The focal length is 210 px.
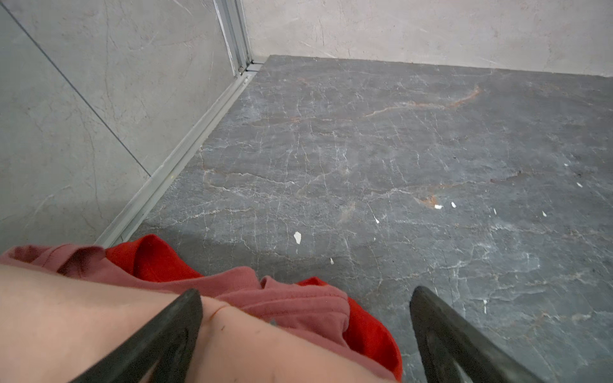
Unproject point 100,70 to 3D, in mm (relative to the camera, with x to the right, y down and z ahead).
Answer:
(-217, -111, 225)

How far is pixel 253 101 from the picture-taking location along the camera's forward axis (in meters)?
0.312

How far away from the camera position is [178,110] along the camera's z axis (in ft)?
1.075

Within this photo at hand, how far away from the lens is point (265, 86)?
0.337 metres

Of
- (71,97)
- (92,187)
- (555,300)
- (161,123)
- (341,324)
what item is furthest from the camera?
(161,123)

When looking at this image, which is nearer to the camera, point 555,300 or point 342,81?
point 555,300

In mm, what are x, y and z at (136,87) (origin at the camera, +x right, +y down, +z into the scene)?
(-209, -110, 264)

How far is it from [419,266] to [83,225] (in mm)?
333

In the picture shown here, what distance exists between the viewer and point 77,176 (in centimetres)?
22.0

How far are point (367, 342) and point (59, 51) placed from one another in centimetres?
33.2

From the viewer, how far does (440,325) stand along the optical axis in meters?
0.073

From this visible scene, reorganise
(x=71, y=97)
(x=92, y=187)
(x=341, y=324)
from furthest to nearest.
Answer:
(x=92, y=187)
(x=71, y=97)
(x=341, y=324)

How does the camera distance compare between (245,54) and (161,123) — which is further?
(245,54)

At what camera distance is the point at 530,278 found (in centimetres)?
15.4

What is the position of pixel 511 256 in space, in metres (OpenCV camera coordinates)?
(0.156, 0.053, 0.163)

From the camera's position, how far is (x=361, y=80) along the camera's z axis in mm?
330

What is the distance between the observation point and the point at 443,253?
16.8 cm

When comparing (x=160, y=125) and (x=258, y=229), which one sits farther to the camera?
(x=160, y=125)

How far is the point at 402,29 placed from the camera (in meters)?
0.352

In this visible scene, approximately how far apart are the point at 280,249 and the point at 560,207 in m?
0.243

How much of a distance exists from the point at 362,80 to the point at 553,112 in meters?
0.237

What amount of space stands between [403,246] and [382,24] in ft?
1.133

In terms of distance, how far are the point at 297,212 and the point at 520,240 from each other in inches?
7.14
